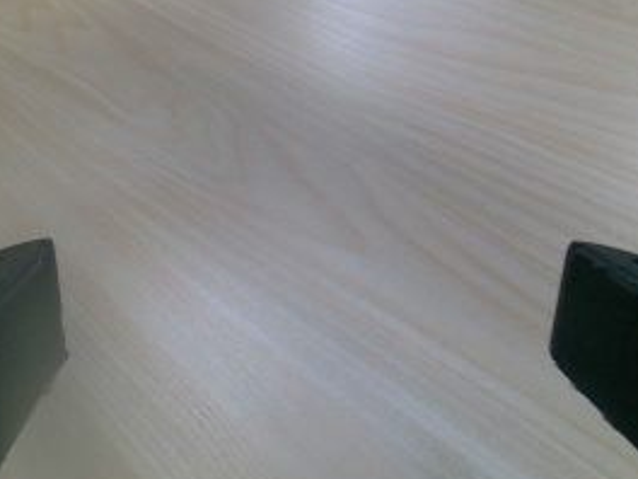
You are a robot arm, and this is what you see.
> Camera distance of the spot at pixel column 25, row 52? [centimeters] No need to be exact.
27 centimeters
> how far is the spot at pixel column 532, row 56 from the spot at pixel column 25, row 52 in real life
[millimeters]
259 millimeters
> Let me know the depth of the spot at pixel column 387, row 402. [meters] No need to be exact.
0.16 meters
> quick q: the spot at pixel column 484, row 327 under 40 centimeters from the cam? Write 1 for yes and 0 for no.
1
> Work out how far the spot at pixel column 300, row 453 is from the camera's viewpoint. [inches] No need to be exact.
6 inches
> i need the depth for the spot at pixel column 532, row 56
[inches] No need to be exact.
10 inches
